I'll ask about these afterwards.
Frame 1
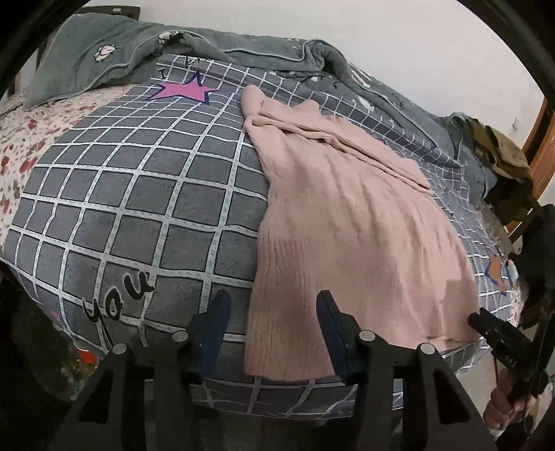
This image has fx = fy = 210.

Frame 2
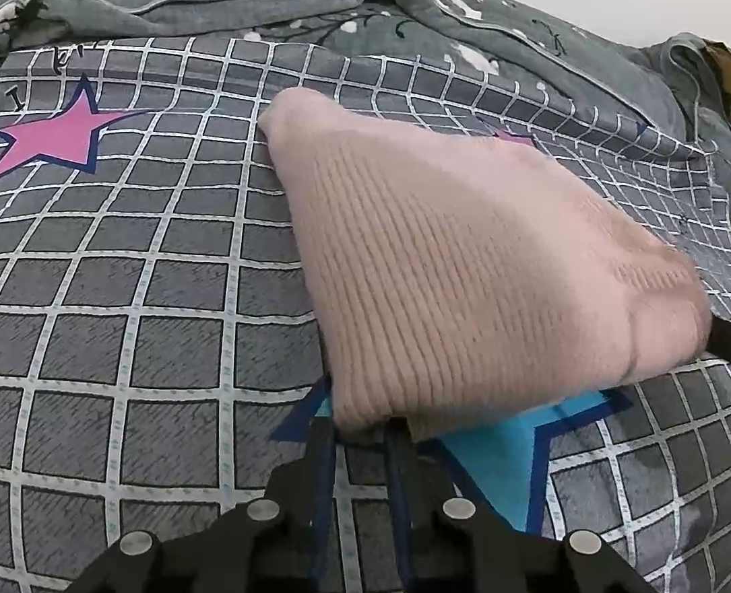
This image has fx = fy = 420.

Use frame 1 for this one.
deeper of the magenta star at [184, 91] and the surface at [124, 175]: The magenta star at [184, 91].
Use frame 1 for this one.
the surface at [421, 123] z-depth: 512mm.
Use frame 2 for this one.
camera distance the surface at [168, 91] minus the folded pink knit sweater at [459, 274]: 212mm.
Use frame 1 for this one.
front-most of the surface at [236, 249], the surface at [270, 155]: The surface at [236, 249].
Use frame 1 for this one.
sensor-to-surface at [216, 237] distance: 153mm.
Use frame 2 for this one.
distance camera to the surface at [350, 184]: 169mm.
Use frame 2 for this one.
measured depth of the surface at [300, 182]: 188mm.
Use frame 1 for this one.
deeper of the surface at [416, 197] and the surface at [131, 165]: The surface at [416, 197].
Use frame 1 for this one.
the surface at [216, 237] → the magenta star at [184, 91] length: 345mm.
